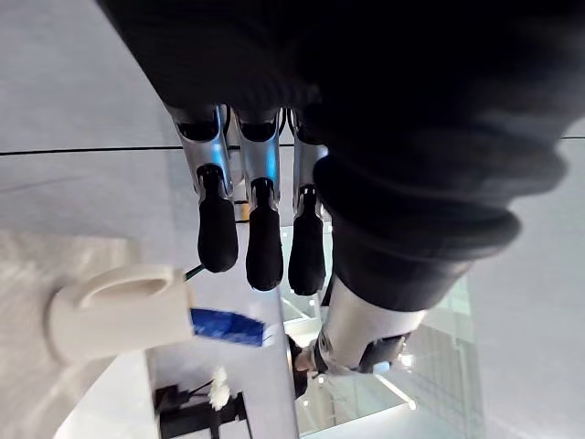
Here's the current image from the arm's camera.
Q1. distance camera the spot at pixel (505,191)
A) 7 cm B) 10 cm C) 5 cm
A1. A

Q2. Tell me how far into the scene the spot at pixel (233,64) sits, measured from the camera.
A) 13 cm B) 7 cm C) 24 cm
A2. B

Q3. What is the Euclidean distance between the spot at pixel (376,353) and the spot at pixel (442,237)?
A) 8 cm B) 14 cm
A3. B

Q4. Straight-line distance, the spot at pixel (505,191) to the spot at pixel (420,221)?
A) 1 cm B) 2 cm C) 5 cm
A4. B

Q5. Tell me the distance from the viewpoint to the spot at pixel (376,353).
A) 19 cm B) 32 cm C) 56 cm
A5. A

Q6. Which is at a greater distance from the camera, the spot at pixel (178,321) or the spot at pixel (442,237)?
A) the spot at pixel (442,237) B) the spot at pixel (178,321)
A6. B

Q7. Tell me how far it is between the spot at pixel (178,321) and the spot at pixel (233,64).
A) 15 cm B) 9 cm C) 23 cm
A7. C

Q8. Work out how far the spot at pixel (398,318) is from the camera's viewpoint.
A) 15 cm B) 26 cm C) 9 cm
A8. A

